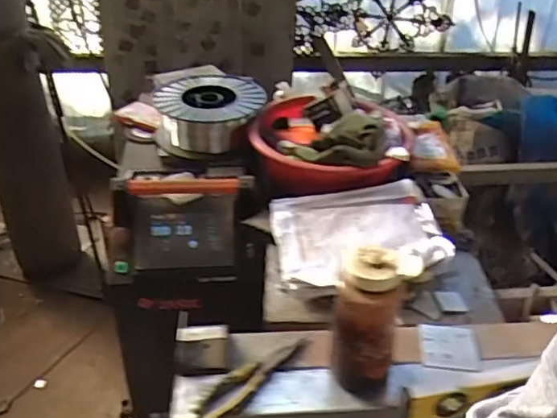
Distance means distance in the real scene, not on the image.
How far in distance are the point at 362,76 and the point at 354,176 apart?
4.182ft

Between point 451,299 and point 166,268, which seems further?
point 166,268

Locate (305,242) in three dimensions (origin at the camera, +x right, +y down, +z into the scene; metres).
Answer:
(0.052, 0.065, 1.084)

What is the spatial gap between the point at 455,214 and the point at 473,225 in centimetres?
81.7

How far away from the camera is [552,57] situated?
7.885 ft

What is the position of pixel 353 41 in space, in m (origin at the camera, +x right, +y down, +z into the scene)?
(0.303, -0.674, 2.240)

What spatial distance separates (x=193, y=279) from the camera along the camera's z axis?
4.015ft

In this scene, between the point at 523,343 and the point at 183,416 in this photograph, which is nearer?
the point at 183,416

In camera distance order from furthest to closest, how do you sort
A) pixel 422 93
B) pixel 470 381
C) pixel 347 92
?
pixel 422 93
pixel 347 92
pixel 470 381

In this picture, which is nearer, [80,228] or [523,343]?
[523,343]

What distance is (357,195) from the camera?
1.146 m

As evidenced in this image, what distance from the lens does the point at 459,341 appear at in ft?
2.754

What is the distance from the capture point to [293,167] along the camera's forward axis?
1.189 meters

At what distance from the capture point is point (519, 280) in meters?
2.047

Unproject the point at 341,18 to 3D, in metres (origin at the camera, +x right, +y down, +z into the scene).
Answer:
(0.250, -0.756, 2.205)

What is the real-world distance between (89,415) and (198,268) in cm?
67.3

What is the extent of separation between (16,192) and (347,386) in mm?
1612

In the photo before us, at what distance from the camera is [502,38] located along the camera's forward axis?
2400 millimetres

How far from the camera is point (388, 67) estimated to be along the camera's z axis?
7.659 ft

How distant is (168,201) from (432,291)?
572mm

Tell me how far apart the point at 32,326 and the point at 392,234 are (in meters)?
1.317

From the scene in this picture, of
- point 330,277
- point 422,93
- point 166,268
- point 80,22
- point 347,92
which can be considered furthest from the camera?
point 422,93

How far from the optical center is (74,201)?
2.105 m
